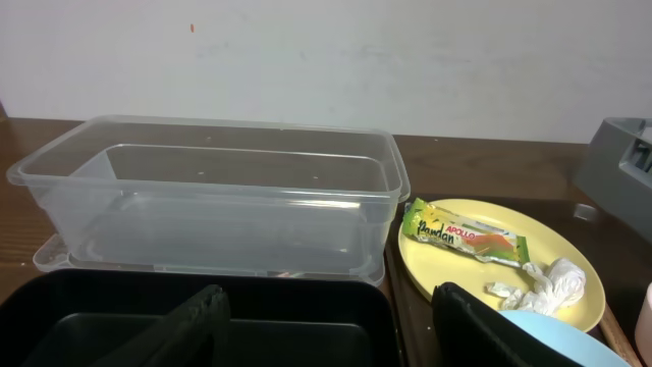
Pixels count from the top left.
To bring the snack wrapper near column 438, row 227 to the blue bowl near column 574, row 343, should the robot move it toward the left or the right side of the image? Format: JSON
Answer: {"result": "right"}
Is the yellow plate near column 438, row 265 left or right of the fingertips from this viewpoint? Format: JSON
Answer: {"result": "right"}
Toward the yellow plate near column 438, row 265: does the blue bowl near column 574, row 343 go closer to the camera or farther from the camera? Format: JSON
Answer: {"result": "farther"}
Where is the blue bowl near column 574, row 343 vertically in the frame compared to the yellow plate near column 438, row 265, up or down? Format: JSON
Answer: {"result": "down"}
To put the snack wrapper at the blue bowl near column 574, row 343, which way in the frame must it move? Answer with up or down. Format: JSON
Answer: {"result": "down"}
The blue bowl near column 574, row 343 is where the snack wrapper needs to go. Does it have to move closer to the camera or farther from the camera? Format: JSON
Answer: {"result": "closer"}
